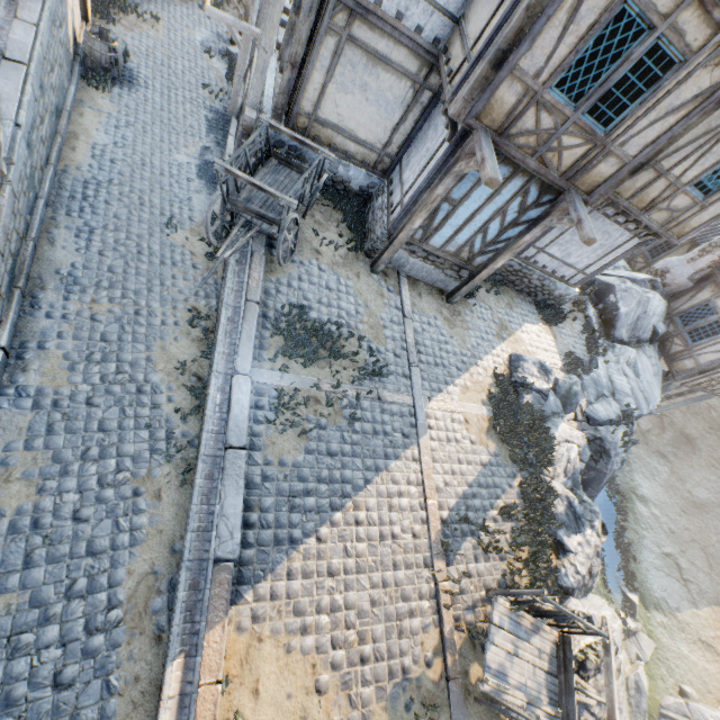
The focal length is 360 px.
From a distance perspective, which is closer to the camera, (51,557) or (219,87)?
(51,557)

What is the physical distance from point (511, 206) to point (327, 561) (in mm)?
8463

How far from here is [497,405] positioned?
377 inches

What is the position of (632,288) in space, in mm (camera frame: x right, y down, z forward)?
(11219, -2938, 14805)

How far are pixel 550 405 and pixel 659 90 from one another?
24.2ft

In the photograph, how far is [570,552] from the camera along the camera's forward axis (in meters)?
8.61

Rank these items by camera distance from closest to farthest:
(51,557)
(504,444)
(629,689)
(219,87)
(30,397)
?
(51,557) → (30,397) → (504,444) → (219,87) → (629,689)

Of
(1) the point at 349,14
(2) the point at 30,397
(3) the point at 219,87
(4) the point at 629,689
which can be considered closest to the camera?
(2) the point at 30,397

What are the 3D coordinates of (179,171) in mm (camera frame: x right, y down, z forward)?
(-5803, -6056, 11570)

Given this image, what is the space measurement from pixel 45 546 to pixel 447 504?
6906mm

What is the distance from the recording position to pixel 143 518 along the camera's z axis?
588 centimetres

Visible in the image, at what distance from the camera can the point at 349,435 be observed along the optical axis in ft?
24.0

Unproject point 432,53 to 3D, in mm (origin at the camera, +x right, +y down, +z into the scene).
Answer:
(1541, -6510, 7645)

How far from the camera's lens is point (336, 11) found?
702cm

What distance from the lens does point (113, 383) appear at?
6910 mm

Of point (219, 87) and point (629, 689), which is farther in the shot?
point (629, 689)

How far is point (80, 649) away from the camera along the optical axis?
4766 mm

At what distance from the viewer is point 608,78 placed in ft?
19.8

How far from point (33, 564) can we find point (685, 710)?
30774mm

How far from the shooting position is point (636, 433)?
29.8m

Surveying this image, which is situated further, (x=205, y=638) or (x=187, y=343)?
(x=187, y=343)

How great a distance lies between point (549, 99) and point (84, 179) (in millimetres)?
11182

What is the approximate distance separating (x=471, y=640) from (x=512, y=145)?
946cm
